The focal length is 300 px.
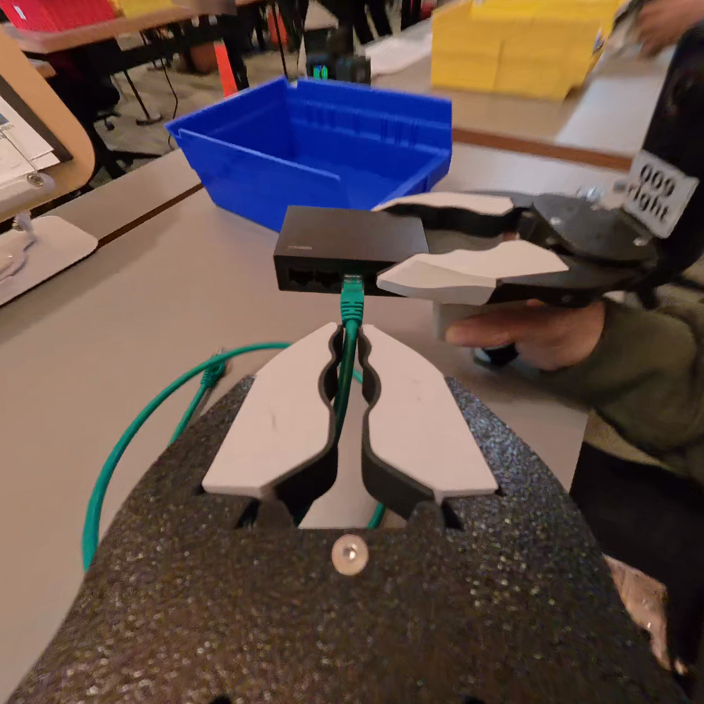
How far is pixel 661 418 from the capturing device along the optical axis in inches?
7.51

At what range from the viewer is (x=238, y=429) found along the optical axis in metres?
0.076

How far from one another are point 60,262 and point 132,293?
5.34 inches

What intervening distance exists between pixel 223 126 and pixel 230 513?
1.694ft

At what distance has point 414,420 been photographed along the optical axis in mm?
79

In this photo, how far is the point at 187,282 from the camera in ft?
1.144

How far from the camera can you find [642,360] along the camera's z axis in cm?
18.3

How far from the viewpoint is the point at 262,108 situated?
1.448 feet

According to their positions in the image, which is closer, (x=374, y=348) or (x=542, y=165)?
(x=374, y=348)

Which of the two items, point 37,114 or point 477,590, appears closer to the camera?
point 477,590

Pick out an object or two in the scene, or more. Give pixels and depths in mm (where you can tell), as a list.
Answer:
- blue bin [312, 152]: 497 mm
- black switch [350, 244]: 157 mm
- grey table [152, 304]: 330 mm
- green cord [344, 381]

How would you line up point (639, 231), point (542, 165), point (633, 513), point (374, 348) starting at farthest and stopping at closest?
point (542, 165) > point (633, 513) > point (639, 231) > point (374, 348)

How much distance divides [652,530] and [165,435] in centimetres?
37.3

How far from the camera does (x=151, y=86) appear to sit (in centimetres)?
346.0

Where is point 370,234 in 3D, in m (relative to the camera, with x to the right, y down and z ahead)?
(0.010, -0.066, 0.165)

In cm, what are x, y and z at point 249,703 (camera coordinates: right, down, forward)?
(-1.2, 4.3, 3.6)

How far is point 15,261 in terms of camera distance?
1.253ft

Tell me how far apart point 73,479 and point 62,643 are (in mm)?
253
